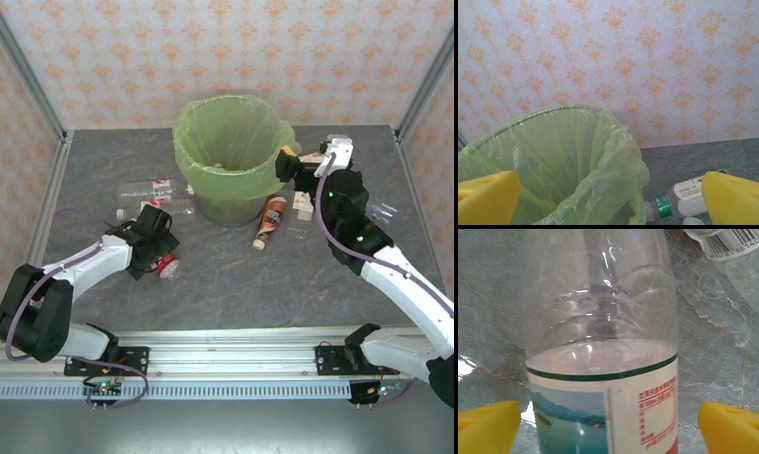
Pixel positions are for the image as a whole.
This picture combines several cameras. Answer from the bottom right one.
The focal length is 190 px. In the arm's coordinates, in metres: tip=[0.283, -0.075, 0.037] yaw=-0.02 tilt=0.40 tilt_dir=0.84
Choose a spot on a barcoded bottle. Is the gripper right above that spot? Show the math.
Barcoded bottle: pixel (735, 247)
Where the gripper would land: (597, 389)
Offset right in the image: about 0.062 m
Offset up in the image: about 0.079 m
Image right, in the arm's axes = (cos(yaw), sin(yaw)) = (cos(-0.02), sin(-0.02)) = (1.000, -0.020)
Image up, in the arm's axes = (-sin(yaw), cos(yaw)) = (0.020, 1.000)
Move = offset right * image right + offset up * image up = 0.062 * (1.000, -0.020) + 0.079 * (0.020, 1.000) = (0.064, 0.078) m
New position = tip + move = (0.283, -0.075) + (0.064, 0.078) = (0.347, 0.003) m
Length of the move = sqrt(0.064^2 + 0.078^2) = 0.101 m
Lined up (within 0.02 m)? 0.101 >= 0.02, so no
